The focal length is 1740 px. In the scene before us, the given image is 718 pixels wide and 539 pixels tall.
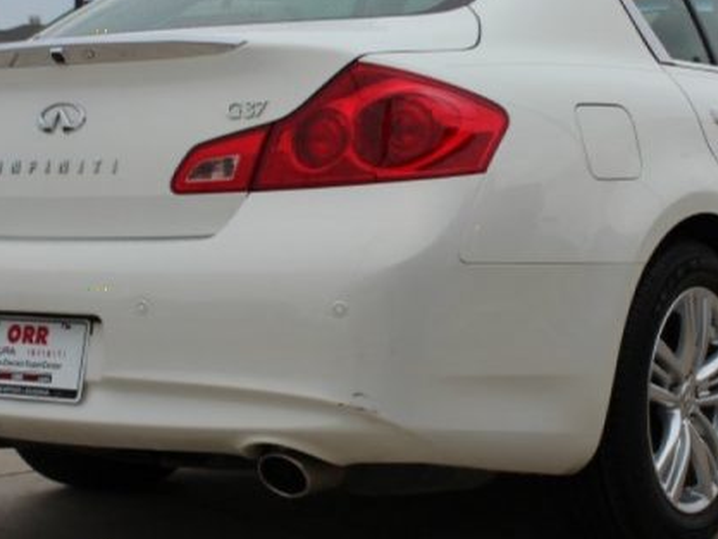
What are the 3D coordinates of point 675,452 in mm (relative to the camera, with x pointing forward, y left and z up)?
(4055, -742, -427)

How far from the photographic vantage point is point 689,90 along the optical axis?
4225 mm

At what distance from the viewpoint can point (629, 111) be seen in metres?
3.92

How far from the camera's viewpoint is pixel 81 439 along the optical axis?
12.1 ft

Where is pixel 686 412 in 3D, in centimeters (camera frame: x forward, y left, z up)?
(410, -77, -34)

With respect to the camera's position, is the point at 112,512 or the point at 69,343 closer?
the point at 69,343

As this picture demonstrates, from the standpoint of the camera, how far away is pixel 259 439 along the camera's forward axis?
3459mm

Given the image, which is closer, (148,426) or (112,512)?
(148,426)

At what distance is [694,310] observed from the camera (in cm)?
409

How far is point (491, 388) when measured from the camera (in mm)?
3535

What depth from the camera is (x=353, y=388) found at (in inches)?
133

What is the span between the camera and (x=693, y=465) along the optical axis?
4.14 m

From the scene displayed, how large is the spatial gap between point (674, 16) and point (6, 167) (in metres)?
1.76

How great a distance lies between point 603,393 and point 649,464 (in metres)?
0.28

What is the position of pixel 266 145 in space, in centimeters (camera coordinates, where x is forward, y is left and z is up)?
(352, 19, 25)

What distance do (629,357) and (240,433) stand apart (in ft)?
2.99

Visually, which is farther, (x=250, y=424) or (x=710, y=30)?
(x=710, y=30)

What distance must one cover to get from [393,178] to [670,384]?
3.33 feet

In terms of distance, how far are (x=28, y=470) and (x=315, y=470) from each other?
2152 mm

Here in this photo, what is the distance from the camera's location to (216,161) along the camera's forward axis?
356cm

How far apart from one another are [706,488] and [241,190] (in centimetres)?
142
